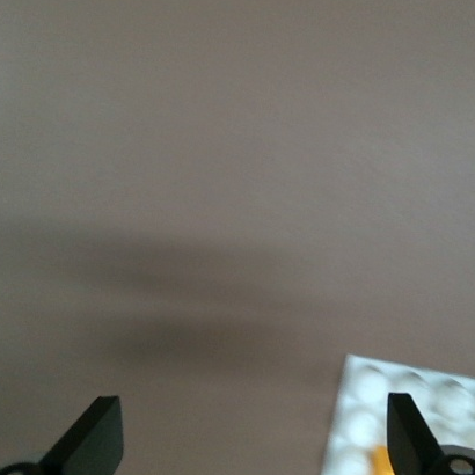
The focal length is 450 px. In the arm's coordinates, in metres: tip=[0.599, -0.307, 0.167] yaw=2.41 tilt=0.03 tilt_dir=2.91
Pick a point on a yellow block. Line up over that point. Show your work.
Yellow block: pixel (379, 472)
Where the gripper would land: (265, 299)
Error right in the image ≈ 0.082 m
Error up in the image ≈ -0.129 m
Image right, in the arm's axes = (cos(yaw), sin(yaw)) = (cos(2.41), sin(2.41)) = (-0.744, 0.668)
Image up, in the arm's axes = (-sin(yaw), cos(yaw)) = (-0.668, -0.744)
Move = error right × image right + error up × image up = 0.082 × (-0.744, 0.668) + (-0.129) × (-0.668, -0.744) = (0.025, 0.151) m
New position = tip + move = (0.599, -0.307) + (0.025, 0.151) = (0.624, -0.156) m
Distance to move = √(0.025² + 0.151²) = 0.153 m
Lined up before the move (within 0.02 m)? 0.153 ≥ 0.02, so no
